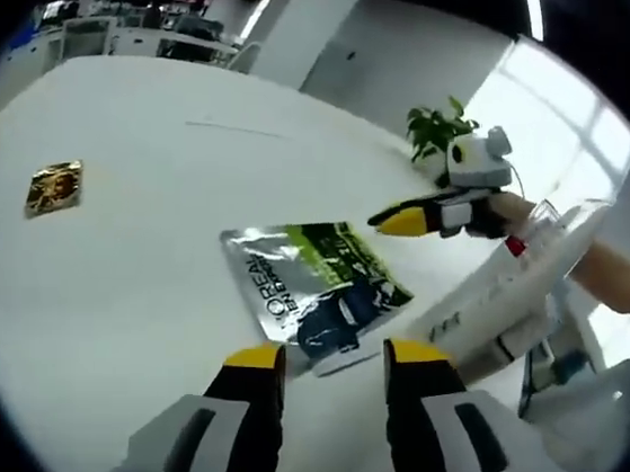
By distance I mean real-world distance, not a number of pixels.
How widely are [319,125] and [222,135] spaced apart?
0.357 metres

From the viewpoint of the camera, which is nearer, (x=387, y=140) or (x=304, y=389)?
(x=304, y=389)

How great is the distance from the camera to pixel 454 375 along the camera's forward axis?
0.070 meters

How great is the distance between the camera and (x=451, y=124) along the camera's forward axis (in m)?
0.718

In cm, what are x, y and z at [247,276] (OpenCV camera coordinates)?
(-4.9, 2.9, 16.6)

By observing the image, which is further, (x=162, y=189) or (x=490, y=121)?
(x=490, y=121)

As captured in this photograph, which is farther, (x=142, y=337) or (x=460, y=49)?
(x=460, y=49)

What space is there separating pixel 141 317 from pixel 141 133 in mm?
231

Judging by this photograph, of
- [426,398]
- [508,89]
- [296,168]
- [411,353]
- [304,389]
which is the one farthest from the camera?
[508,89]

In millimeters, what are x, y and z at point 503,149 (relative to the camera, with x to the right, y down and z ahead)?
(206, -96, 190)

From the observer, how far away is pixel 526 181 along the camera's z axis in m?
1.502

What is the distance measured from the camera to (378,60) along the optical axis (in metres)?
2.305

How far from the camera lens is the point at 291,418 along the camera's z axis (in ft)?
0.346

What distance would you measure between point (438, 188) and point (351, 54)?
282.8cm

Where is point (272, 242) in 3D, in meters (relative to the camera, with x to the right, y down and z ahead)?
(-0.037, 0.006, 0.202)

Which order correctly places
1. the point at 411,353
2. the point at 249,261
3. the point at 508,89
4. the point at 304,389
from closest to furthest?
the point at 411,353
the point at 304,389
the point at 249,261
the point at 508,89

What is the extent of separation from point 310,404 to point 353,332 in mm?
67

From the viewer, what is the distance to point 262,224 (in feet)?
0.700

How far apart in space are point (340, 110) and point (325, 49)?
2.782m

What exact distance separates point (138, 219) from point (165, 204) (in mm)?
30

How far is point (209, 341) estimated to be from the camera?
119mm

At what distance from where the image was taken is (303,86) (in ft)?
10.330

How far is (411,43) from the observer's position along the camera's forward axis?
1.964 metres
